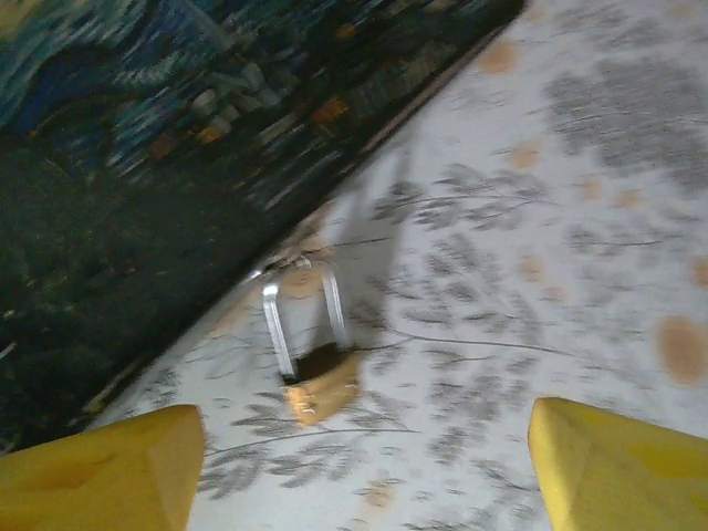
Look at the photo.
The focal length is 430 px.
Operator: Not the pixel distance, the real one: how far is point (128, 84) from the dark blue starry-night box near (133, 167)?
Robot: 2.0 centimeters
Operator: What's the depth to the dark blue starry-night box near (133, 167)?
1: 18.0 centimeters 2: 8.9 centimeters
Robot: 2
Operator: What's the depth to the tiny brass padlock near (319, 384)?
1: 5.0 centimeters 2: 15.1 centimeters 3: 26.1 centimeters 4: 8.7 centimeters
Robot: 2
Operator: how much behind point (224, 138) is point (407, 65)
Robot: 2.1 centimeters
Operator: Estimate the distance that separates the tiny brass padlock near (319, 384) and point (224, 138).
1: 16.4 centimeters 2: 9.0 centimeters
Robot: 2
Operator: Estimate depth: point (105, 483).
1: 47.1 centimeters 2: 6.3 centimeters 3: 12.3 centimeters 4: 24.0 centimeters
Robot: 2
